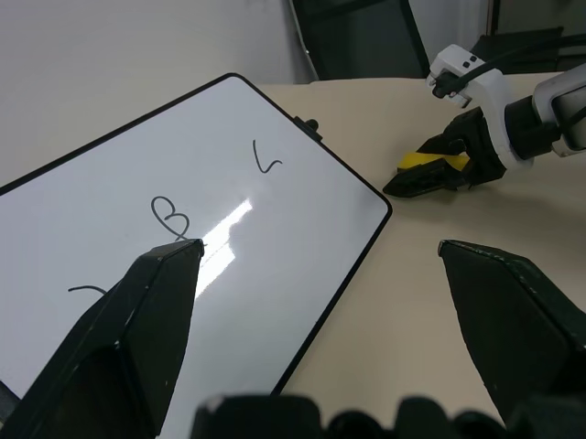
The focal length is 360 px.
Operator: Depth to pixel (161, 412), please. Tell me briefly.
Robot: Somewhere near 7.2 centimetres.
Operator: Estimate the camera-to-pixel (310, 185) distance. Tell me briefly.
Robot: It's about 32.0 centimetres away.
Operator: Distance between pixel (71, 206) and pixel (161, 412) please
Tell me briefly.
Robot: Close to 20.8 centimetres.
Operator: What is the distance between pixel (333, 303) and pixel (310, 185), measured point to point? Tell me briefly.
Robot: Roughly 10.6 centimetres in a straight line.
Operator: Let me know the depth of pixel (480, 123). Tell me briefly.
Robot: Somewhere near 30.0 centimetres.
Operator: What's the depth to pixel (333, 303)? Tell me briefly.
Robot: I'd say 27.6 centimetres.
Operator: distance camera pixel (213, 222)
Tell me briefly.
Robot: I'd estimate 26.9 centimetres.
